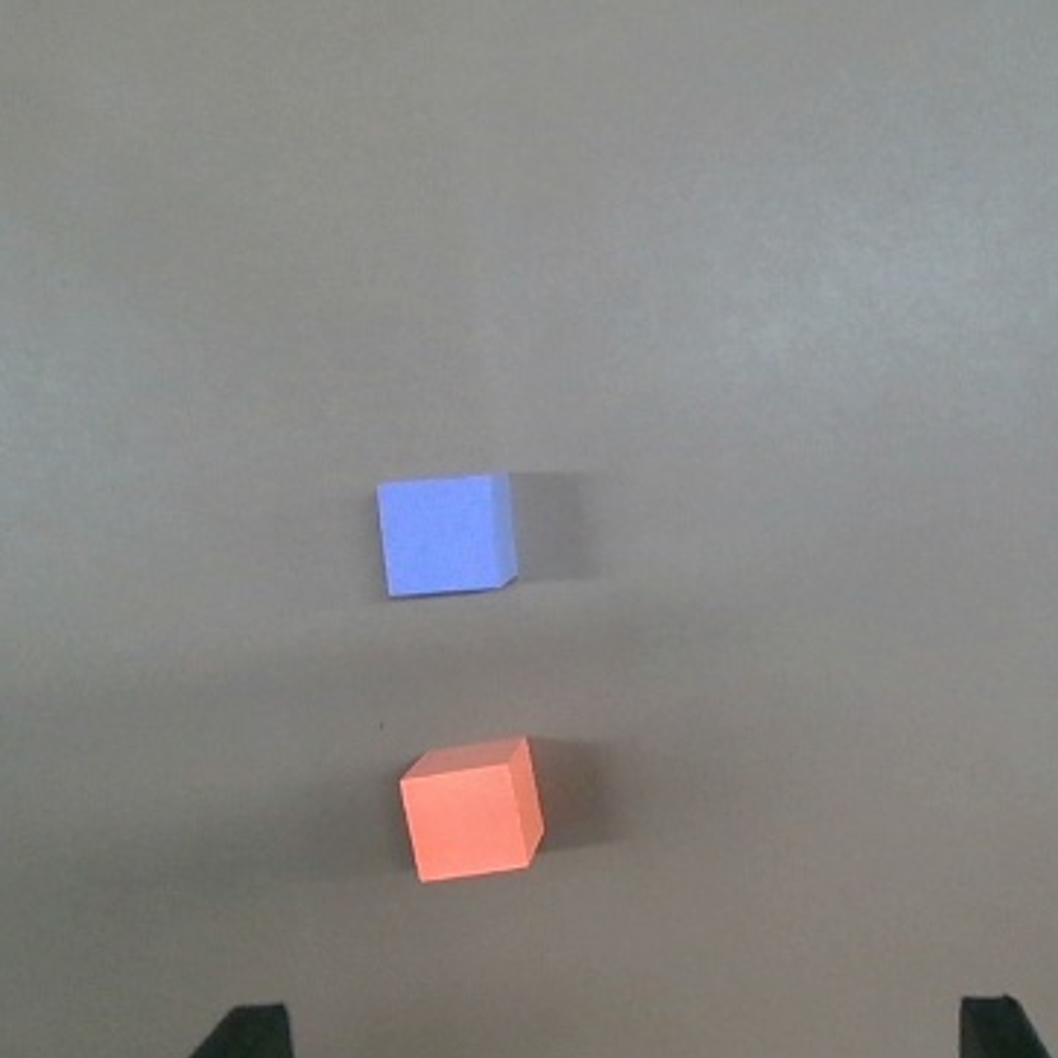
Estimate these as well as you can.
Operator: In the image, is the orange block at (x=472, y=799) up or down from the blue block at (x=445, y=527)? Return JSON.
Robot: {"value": "down"}
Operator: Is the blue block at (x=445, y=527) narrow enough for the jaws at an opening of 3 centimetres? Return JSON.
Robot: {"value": false}
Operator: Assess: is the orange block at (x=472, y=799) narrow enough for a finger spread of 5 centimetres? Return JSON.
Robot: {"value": false}
